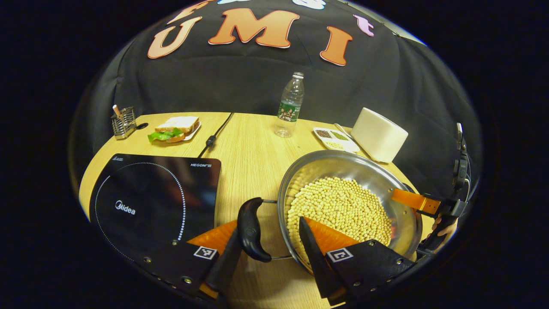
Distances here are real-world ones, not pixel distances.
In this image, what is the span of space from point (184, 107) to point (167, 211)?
660mm

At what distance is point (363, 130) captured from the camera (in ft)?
1.47

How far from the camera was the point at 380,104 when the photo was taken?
0.66 m

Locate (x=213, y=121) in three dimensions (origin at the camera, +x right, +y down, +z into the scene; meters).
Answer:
(-0.221, -0.143, 0.458)

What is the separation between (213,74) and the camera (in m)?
0.48

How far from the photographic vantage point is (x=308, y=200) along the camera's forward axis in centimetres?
21.1

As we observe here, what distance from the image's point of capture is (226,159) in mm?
297

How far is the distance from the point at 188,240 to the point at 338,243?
0.14 m

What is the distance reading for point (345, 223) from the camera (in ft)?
0.60

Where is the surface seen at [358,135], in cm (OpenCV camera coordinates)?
(34.7, -9.5, 47.8)

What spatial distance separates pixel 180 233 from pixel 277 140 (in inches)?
14.37

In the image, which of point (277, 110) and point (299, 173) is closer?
point (299, 173)

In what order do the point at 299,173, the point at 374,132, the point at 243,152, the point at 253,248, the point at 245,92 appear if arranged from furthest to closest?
the point at 245,92 → the point at 374,132 → the point at 243,152 → the point at 299,173 → the point at 253,248

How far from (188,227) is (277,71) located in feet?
2.25

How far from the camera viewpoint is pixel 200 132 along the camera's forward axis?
1.235ft

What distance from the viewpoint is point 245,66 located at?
484 mm

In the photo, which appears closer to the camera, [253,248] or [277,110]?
[253,248]

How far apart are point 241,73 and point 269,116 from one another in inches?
10.75

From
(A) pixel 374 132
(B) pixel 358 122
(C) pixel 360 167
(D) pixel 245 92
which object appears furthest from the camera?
(D) pixel 245 92

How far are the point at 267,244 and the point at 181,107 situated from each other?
75.1cm

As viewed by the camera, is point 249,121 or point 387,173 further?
point 249,121

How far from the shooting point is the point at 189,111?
581 mm

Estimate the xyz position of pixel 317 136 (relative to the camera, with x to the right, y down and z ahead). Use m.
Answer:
(0.160, -0.080, 0.481)
